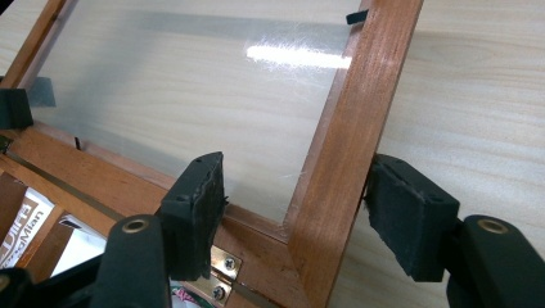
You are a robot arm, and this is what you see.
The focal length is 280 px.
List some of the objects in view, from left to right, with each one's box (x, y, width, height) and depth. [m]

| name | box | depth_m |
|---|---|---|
| wooden box with glass lid | [0, 0, 422, 307] | 0.181 |
| white paper packet | [0, 187, 54, 81] | 0.161 |

